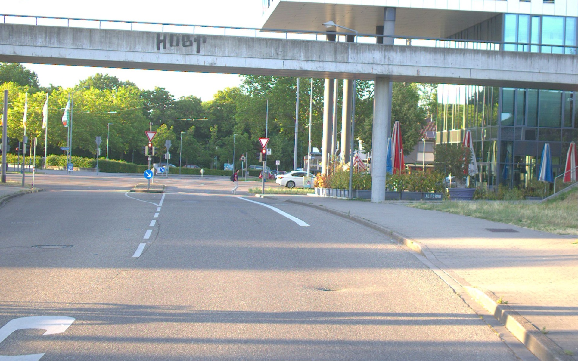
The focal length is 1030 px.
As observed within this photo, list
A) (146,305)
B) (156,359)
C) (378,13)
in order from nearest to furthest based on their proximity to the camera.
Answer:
(156,359) < (146,305) < (378,13)

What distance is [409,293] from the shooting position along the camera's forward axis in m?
12.4

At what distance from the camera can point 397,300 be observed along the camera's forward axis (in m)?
11.8

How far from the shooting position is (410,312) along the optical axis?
35.7 feet

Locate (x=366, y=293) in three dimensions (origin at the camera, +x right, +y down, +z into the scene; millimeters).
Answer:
(961, 1408, 12546)

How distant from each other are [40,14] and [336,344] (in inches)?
1436

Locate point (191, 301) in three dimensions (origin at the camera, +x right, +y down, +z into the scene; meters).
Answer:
(-1.07, 1.38, 11.47)

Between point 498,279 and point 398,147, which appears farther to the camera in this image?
point 398,147

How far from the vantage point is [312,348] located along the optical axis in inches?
341

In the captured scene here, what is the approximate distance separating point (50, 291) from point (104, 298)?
3.11 ft

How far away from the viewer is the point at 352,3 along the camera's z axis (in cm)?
5541

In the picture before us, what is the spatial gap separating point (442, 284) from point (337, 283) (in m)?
1.39

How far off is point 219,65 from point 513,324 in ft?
113

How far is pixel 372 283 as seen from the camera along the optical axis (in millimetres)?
13631

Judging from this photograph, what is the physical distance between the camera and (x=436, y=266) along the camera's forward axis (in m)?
15.9

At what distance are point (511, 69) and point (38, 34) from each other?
20125mm

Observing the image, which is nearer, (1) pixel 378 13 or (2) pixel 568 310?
(2) pixel 568 310

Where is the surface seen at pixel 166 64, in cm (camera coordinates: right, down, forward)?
(-518, -478, 4433)

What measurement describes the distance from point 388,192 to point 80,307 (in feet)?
116

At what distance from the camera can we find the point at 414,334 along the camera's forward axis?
9.44 metres

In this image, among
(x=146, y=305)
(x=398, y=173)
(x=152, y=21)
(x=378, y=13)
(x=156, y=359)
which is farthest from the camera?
(x=378, y=13)

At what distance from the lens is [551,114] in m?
62.8

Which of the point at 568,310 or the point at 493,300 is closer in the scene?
the point at 568,310
